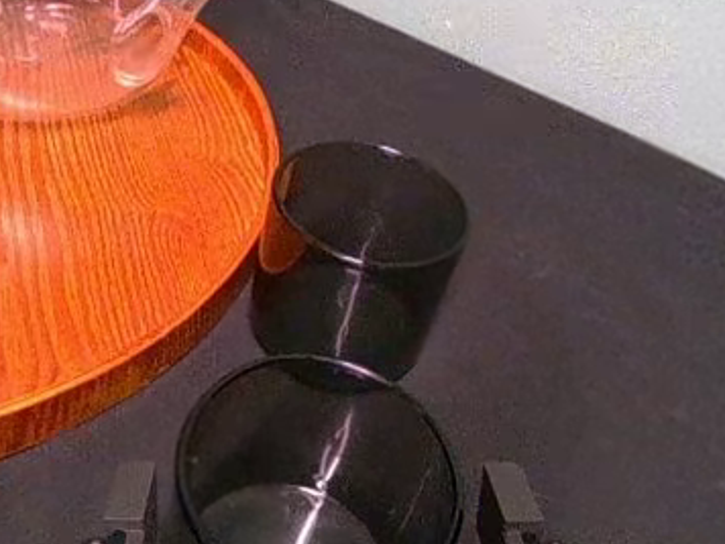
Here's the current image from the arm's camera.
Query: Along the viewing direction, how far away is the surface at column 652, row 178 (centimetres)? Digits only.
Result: 42.1
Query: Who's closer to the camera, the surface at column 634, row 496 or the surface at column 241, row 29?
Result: surface at column 634, row 496
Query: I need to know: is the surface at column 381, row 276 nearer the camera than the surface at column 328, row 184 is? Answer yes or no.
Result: yes
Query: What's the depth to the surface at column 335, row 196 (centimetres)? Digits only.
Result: 29.3
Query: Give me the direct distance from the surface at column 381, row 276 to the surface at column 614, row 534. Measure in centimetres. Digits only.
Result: 10.8
